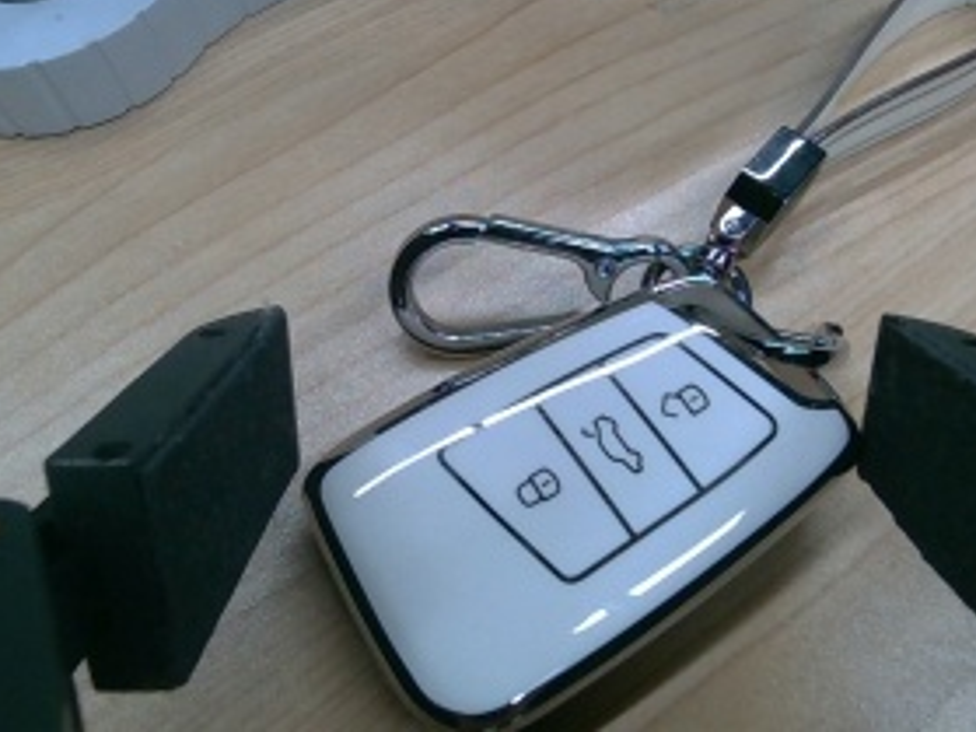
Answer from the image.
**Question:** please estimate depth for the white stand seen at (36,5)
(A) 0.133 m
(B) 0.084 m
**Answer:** A

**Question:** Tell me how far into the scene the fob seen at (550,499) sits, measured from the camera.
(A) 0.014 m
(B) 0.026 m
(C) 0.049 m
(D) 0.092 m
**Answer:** D

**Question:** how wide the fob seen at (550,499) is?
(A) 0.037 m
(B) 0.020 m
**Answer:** A

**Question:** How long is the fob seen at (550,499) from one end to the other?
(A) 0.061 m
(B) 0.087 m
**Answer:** A

